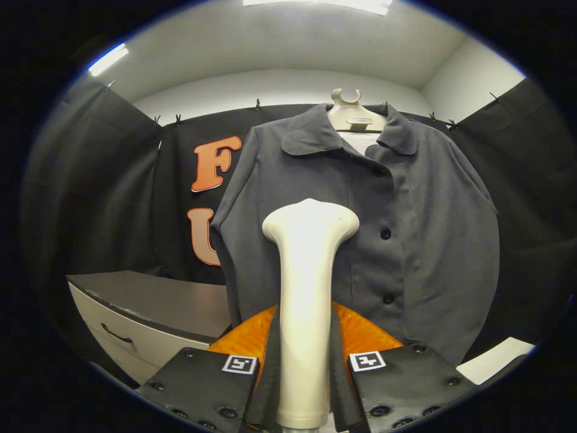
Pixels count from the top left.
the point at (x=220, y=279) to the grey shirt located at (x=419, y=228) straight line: 912 millimetres
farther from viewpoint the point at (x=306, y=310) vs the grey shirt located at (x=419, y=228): the grey shirt located at (x=419, y=228)
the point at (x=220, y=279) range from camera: 895 millimetres
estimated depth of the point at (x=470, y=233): 205 millimetres
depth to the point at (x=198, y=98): 1492 millimetres
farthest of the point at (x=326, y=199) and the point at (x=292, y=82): the point at (x=292, y=82)
